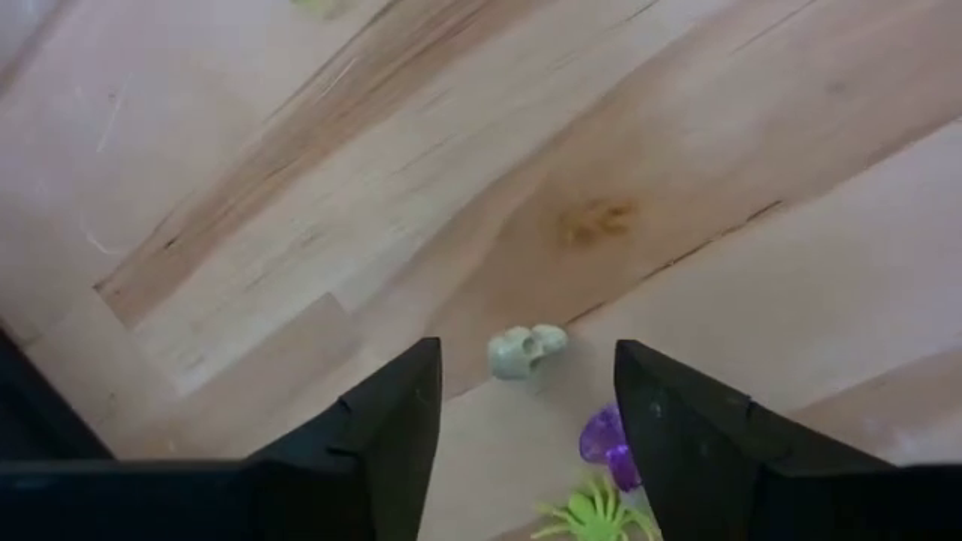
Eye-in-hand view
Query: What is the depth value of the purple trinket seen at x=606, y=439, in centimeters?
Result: 12.6 cm
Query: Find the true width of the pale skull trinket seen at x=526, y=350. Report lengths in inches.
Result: 0.5 in
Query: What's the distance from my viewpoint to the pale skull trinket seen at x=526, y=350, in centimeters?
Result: 12.2 cm
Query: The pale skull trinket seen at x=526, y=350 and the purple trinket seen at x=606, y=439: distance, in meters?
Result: 0.032 m
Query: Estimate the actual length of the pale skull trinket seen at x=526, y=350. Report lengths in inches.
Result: 0.8 in
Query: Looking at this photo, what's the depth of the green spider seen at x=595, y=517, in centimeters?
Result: 13.4 cm
